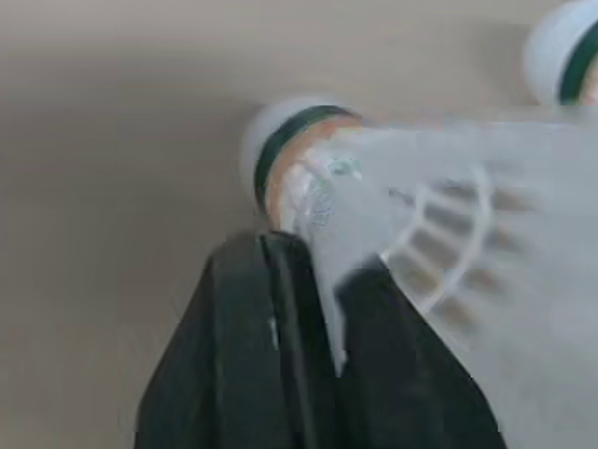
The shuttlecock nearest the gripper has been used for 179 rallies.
Prompt: How far from the camera would you say the surface at column 17, row 363 is? Tell me briefly.
Response: Maybe 11.4 cm.

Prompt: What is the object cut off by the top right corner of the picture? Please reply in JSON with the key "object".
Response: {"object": "shuttlecock"}

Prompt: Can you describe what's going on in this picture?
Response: A dark two-fingered gripper is reaching in from the bottom of the view toward a white shuttlecock lying on a plain beige surface. The rounded end of another shuttlecock shows at the top right corner. The picture is rather blurry.

Prompt: At what distance from the camera does the surface at column 417, row 58 appear? Tell me briefly.
Response: 16.2 cm, roughly.

Prompt: Give me the range from the camera to the surface at column 498, row 38. Answer in a sentence.
Response: It's roughly 16.7 cm from the lens.

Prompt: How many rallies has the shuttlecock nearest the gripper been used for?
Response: It has been used for 179 rallies.

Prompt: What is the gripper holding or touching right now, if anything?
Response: The gripper's fingers are at a white shuttlecock and appear to be gripping the edge of it.

Prompt: How far does the camera sit from the shuttlecock @ column 430, row 225? Tell me briefly.
Response: Roughly 13.3 cm.

